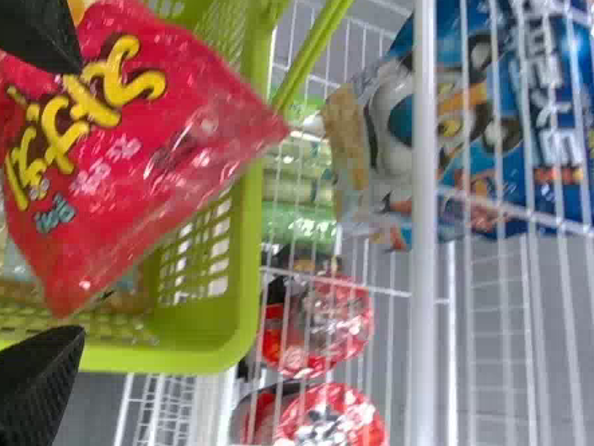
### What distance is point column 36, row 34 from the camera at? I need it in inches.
5.3 inches

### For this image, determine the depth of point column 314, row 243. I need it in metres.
0.807 metres

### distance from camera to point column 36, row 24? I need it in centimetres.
13.2 centimetres

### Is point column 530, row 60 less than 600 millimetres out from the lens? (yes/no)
Yes

